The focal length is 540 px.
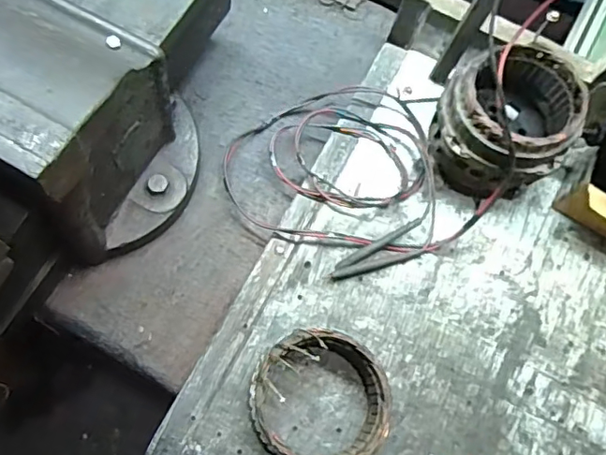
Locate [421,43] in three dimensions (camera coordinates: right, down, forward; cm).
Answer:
(14.2, -23.0, 71.6)

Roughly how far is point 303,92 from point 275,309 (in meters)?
0.31

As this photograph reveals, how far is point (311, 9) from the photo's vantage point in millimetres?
773

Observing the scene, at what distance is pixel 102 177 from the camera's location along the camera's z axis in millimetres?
496

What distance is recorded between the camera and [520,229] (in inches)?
26.07

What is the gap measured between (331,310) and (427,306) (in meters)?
0.10

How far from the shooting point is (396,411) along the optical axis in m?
0.57

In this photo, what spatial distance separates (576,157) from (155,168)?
1.621 feet

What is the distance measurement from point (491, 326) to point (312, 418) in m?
0.22

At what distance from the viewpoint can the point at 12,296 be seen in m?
0.50

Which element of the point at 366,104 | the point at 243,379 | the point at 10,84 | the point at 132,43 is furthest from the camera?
the point at 366,104

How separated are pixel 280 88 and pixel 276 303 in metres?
0.30

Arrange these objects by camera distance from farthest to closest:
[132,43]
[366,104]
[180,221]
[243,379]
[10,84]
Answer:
[366,104], [180,221], [243,379], [132,43], [10,84]

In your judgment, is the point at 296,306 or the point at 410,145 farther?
the point at 410,145

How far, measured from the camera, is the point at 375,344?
591 mm

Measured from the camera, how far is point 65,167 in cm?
37.4

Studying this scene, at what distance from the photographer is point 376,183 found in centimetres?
65.6

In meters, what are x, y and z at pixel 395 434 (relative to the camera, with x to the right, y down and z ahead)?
(0.089, 0.209, 0.563)

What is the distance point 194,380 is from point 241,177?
0.25 metres

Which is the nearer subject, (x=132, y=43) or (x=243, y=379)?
(x=132, y=43)

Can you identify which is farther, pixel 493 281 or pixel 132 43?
pixel 493 281

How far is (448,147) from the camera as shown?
59.8 centimetres

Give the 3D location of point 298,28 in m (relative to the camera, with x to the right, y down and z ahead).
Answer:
(-0.011, -0.276, 0.765)
